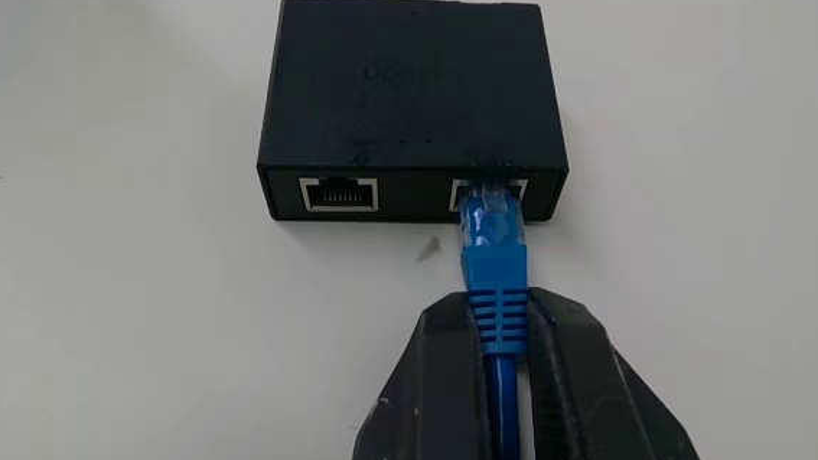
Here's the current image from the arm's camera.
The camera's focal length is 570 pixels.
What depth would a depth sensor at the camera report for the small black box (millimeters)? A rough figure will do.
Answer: About 103 millimeters.
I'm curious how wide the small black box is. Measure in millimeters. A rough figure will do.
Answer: About 53 millimeters.
